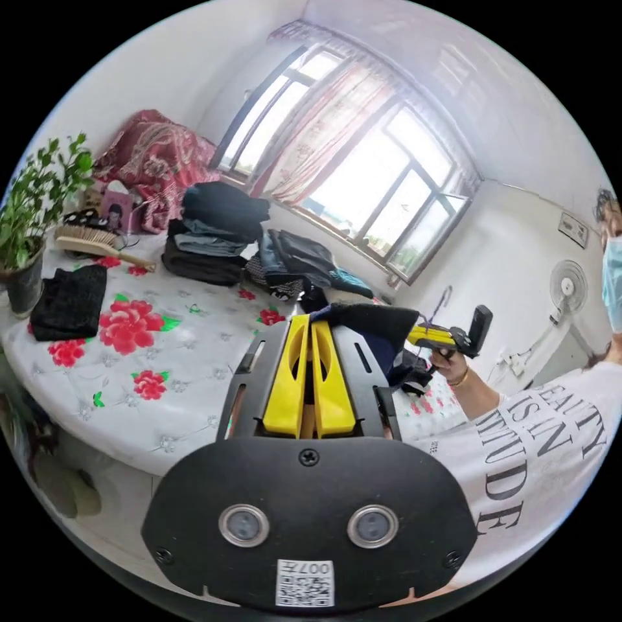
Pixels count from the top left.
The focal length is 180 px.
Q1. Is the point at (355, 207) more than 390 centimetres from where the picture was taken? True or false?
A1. false

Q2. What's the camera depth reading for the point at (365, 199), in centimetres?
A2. Its depth is about 187.4 centimetres.

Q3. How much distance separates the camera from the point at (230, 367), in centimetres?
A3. The point at (230, 367) sits about 41.7 centimetres away.

